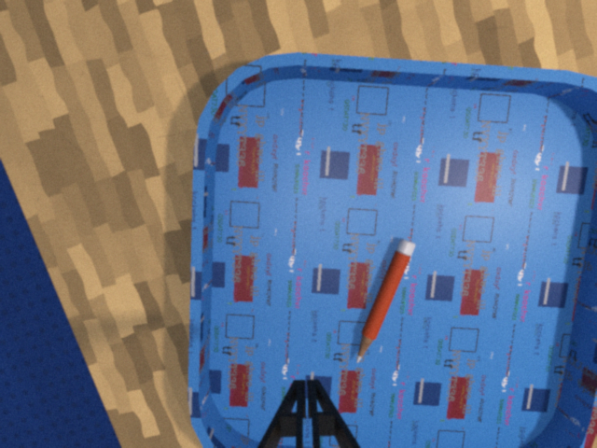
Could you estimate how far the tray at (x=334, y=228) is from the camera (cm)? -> The tray at (x=334, y=228) sits about 22.6 centimeters away.
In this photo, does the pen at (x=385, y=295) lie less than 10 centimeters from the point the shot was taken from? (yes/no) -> No
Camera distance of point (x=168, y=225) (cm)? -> 22.9 centimeters.
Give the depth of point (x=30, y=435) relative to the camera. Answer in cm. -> It's 95.8 centimeters away.
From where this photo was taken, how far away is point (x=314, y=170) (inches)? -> Maybe 8.7 inches.
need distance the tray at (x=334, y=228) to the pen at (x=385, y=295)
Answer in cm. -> Somewhere around 5.5 centimeters.
